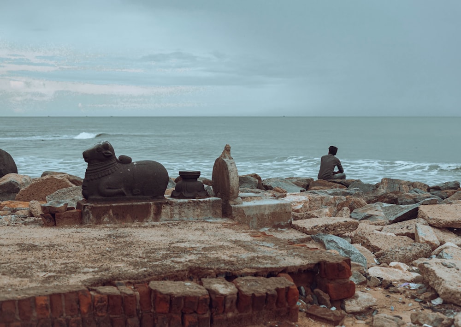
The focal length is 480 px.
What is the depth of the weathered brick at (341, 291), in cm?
427.3
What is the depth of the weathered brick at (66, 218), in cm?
570.3
